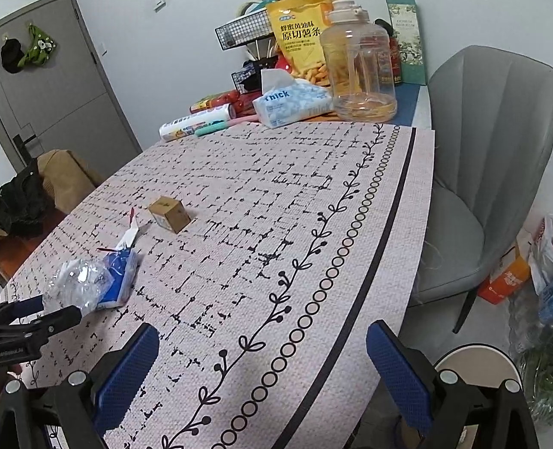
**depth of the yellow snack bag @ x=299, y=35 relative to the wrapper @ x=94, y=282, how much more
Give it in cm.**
30.0

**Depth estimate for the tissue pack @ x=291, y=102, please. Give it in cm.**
46.2

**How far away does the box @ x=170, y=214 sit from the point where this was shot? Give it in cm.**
28.1

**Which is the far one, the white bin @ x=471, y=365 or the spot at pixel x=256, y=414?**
white bin @ x=471, y=365

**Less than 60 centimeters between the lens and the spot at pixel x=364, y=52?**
yes

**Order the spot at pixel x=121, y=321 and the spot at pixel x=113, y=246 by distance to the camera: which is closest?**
spot at pixel x=121, y=321

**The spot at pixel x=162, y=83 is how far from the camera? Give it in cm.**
124.0

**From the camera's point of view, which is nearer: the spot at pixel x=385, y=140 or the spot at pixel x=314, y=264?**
spot at pixel x=314, y=264

